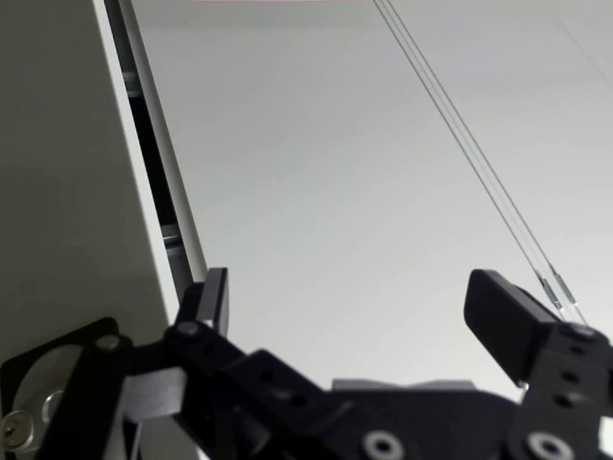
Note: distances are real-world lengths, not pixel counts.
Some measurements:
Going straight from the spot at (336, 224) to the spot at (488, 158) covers 45 centimeters.
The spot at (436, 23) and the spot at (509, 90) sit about 27 centimeters from each other.
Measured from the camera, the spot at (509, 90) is 120 centimeters away.
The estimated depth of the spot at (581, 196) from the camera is 107 centimeters.
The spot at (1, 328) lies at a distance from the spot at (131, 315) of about 9 centimeters.
